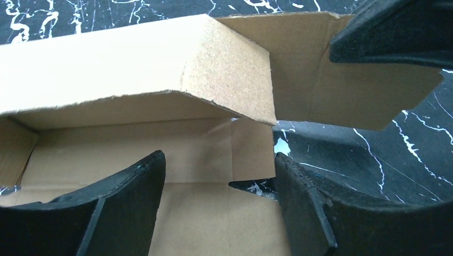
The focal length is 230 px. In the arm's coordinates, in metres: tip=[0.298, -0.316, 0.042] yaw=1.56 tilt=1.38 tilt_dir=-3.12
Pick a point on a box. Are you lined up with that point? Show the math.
Box: pixel (140, 89)
Going straight down, the gripper lands at: (218, 157)
Offset right in the picture ≈ -0.016 m
Offset up in the picture ≈ -0.006 m (as if seen from straight overhead; perspective puts the point's pixel above the landing spot)
Picture right, in the arm's axes = (cos(yaw), sin(yaw)) = (cos(1.56), sin(1.56)) = (0.011, 1.000)
Picture up, in the arm's axes = (-sin(yaw), cos(yaw)) = (-1.000, 0.011)
Move = offset right × picture right + offset up × picture up = -0.016 × (0.011, 1.000) + (-0.006) × (-1.000, 0.011) = (0.006, -0.016) m
New position = tip + move = (0.298, -0.316) + (0.006, -0.016) = (0.304, -0.332) m
Distance to move = √(0.006² + (-0.016)²) = 0.017 m
Lined up (within 0.02 m)? 0.017 < 0.02, so yes
